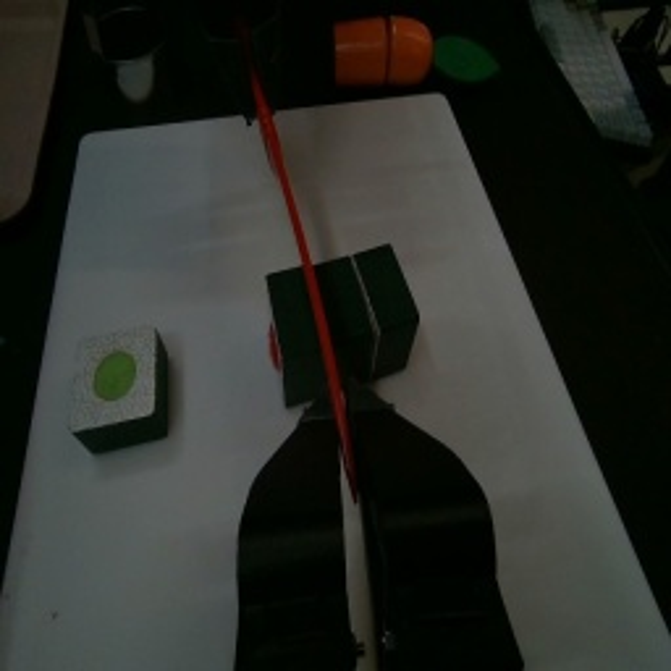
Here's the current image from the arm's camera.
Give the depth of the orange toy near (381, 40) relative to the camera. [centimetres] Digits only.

32.1

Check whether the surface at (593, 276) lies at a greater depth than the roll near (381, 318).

Yep.

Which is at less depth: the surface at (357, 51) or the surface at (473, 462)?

surface at (473, 462)

